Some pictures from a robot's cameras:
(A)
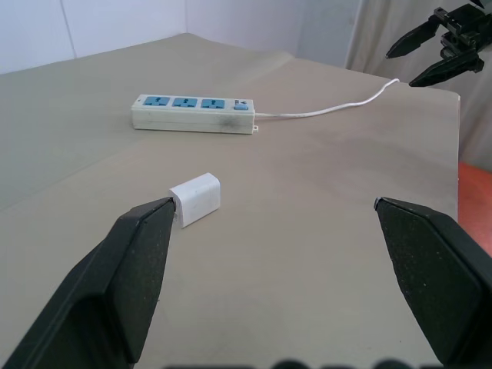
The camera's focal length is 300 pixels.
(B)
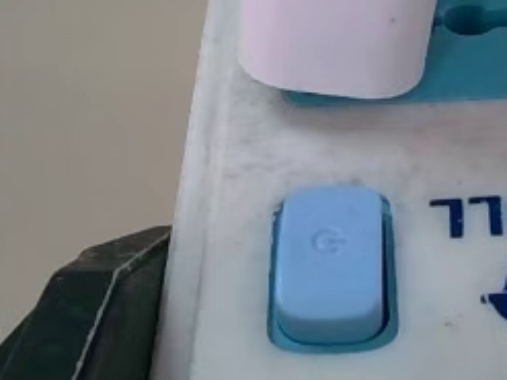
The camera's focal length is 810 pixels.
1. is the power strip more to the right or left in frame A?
Left.
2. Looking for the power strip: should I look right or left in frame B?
Right.
